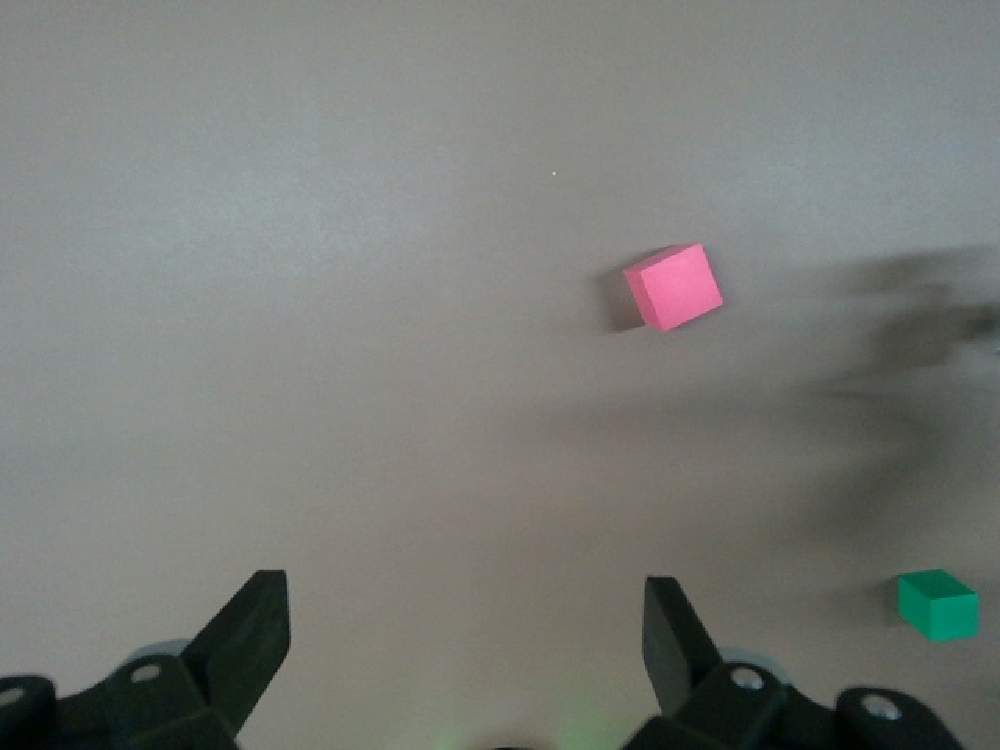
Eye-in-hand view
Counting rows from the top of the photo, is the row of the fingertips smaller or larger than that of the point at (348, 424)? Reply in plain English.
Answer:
The row number is larger for the fingertips.
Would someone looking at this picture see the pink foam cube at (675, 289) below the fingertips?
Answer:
No.
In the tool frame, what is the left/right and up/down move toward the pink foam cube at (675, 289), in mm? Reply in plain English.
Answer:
The sideways and vertical offset from the gripper's axis to the pink foam cube at (675, 289) is 161 millimeters right and 111 millimeters up.
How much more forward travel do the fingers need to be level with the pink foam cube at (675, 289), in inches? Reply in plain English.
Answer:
Only counting the approach direction, the pink foam cube at (675, 289) is forward of the fingertip plane by 15.1 inches.
